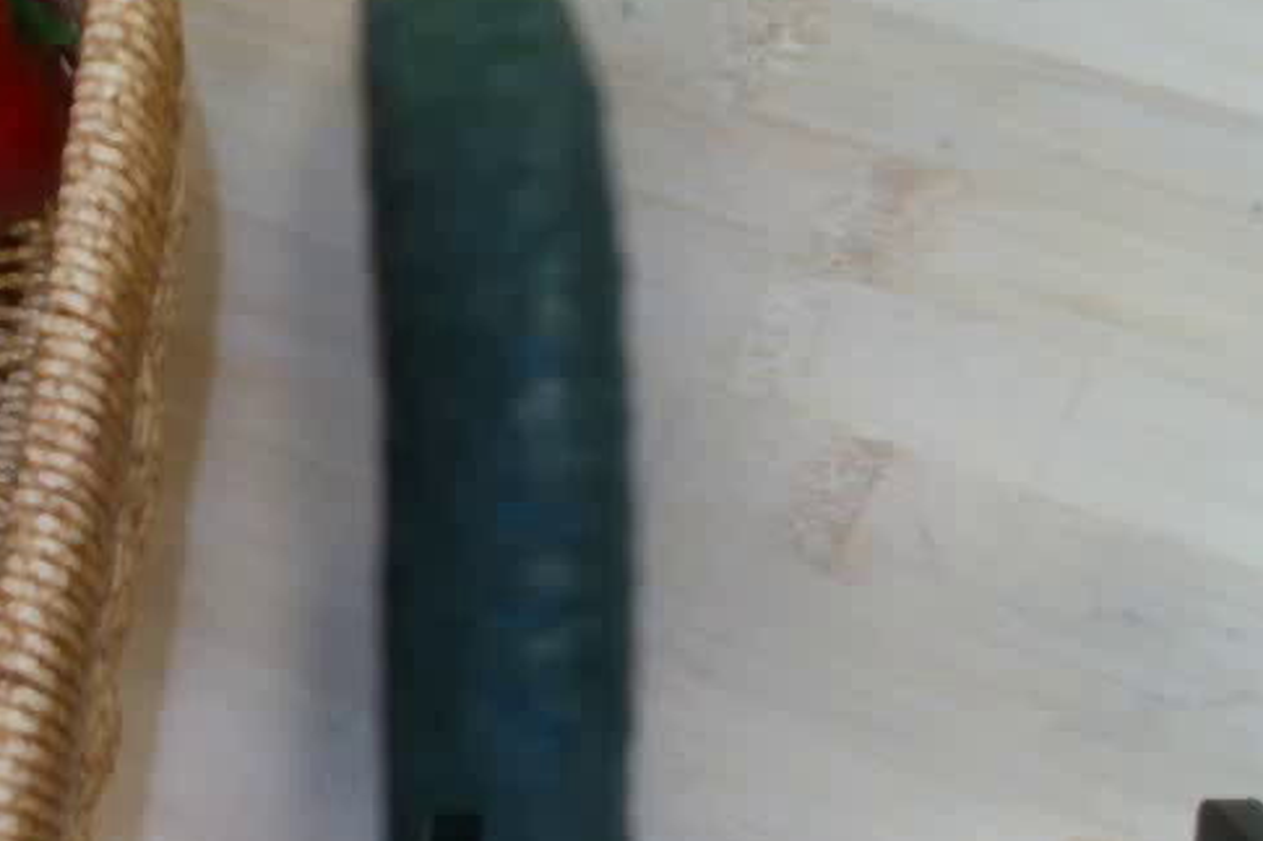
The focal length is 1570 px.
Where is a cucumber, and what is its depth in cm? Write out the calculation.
Pixel: (506, 558)
Opposite edges: (386, 499), (628, 492)
Size in pixels = √((628 - 386)² + (499 - 492)²) = 242 px
Physical size ≈ 3.5 cm
Depth = focal length · physical size / size in pixels = 1570 · 3.5 / 242 = 22.7 cm
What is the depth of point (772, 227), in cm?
26.9
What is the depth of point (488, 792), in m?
0.203
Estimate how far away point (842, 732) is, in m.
0.244
